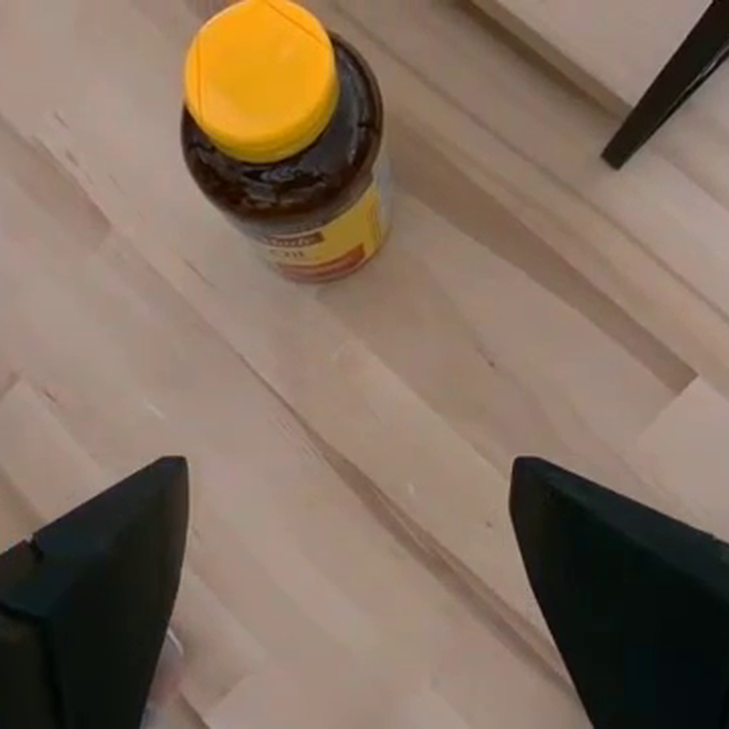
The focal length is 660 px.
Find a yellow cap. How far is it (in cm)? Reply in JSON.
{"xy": [262, 88], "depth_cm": 19.6}
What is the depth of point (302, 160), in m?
0.209
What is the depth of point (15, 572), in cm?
6.6
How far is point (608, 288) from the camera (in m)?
0.304
